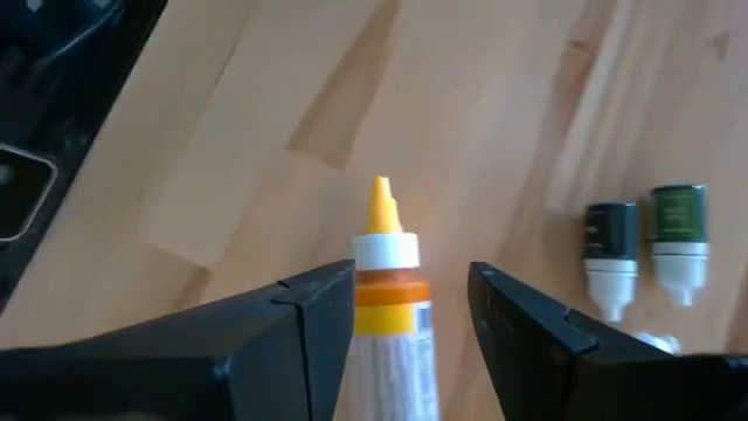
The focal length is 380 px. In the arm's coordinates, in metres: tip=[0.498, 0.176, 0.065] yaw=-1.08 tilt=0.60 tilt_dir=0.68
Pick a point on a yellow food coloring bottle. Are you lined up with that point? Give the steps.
Yellow food coloring bottle: at (392, 316)
Where the gripper would land if lowered straight down: (421, 280)
Error right in the image ≈ -0.011 m
Error up in the image ≈ -0.014 m
Image right, in the arm's axes = (cos(yaw), sin(yaw)) = (cos(-1.08), sin(-1.08)) = (0.471, -0.882)
Image up, in the arm's axes = (-sin(yaw), cos(yaw)) = (0.882, 0.471)
Move = error right × image right + error up × image up = -0.011 × (0.471, -0.882) + (-0.014) × (0.882, 0.471) = (-0.018, 0.003) m
New position = tip + move = (0.498, 0.176) + (-0.018, 0.003) = (0.480, 0.179) m
Length of the move = √((-0.018)² + 0.003²) = 0.018 m
Lined up (within 0.02 m)? 0.018 < 0.02, so yes
